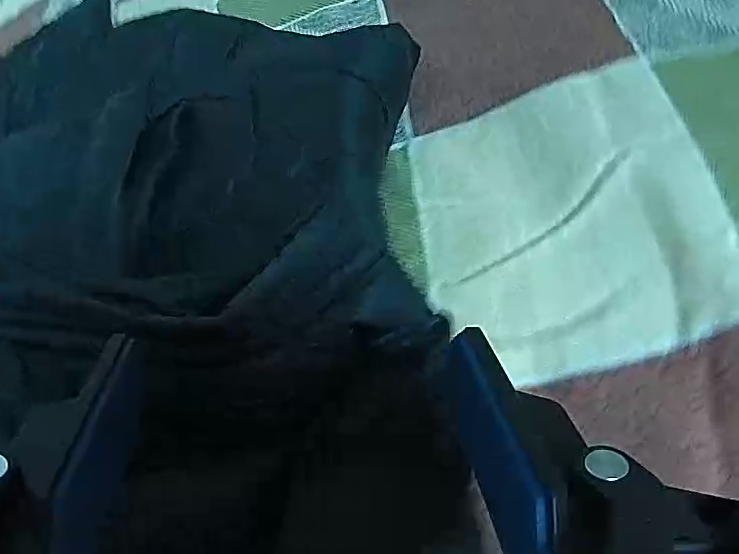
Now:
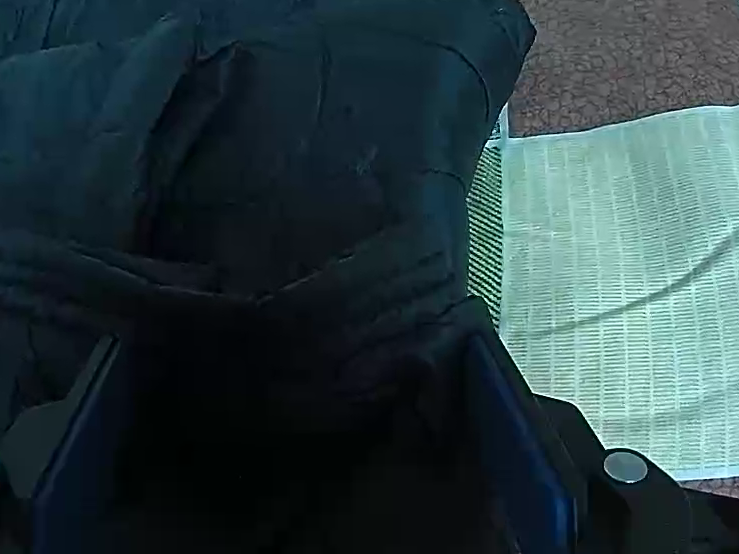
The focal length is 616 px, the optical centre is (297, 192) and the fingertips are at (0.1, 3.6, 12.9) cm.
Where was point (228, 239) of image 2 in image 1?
[198, 253]
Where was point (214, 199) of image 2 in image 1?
[182, 225]
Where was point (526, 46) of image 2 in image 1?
[414, 61]
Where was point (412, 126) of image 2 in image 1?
[333, 141]
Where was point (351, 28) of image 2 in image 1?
[273, 72]
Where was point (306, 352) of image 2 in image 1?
[273, 328]
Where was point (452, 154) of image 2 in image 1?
[367, 158]
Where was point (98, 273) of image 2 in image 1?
[97, 302]
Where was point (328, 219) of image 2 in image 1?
[277, 223]
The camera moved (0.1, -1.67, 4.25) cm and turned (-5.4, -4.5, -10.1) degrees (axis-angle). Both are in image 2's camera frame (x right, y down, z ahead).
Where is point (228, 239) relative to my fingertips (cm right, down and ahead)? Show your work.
In image 1: (198, 253)
Lens distortion: small
Without the rotation = (198, 253) rotated by (5.4, 4.5, 10.1) degrees = (243, 181)
Parallax in y = 181 − 239 = -58 px
Pixels from centre = 181 − 192 = -11 px
Depth = (focal length × move down − pixels from centre × move ahead) / parallax = (616 × (-1.67) − (-11) × 4.25) / (-58) = (-1028.72 − (-46.75)) / (-58) = -981.97 / (-58) = 16.9 cm
Right of the camera = (x − centre x) × depth / focal length = (228 − 297) × 16.9 / 616 = -1.9 cm
Down from the camera = (y − centre y) × depth / focal length = (239 − 192) × 16.9 / 616 = 1.3 cm
From the fingertips = (right, down, depth) − fingertips = (-1.9, 1.3, 16.9) − (0.1, 3.6, 12.9) = (-2.0, -2.3, 4.0) cm
Between the fingers? no
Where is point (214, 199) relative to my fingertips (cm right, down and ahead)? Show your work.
In image 1: (182, 225)
Lens distortion: small
Without the rotation = (182, 225) rotated by (5.4, 4.5, 10.1) degrees = (232, 151)
Parallax in y = 151 − 199 = -48 px
Pixels from centre = 151 − 192 = -41 px
Depth = (focal length × move down − pixels from centre × move ahead) / parallax = (616 × (-1.67) − (-41) × 4.25) / (-48) = (-1028.72 − (-174.25)) / (-48) = -854.47 / (-48) = 17.8 cm
Right of the camera = (x − centre x) × depth / focal length = (214 − 297) × 17.8 / 616 = -2.4 cm
Down from the camera = (y − centre y) × depth / focal length = (199 − 192) × 17.8 / 616 = 0.2 cm
From the fingertips = (right, down, depth) − fingertips = (-2.4, 0.2, 17.8) − (0.1, 3.6, 12.9) = (-2.5, -3.4, 4.9) cm
Between the fingers? no
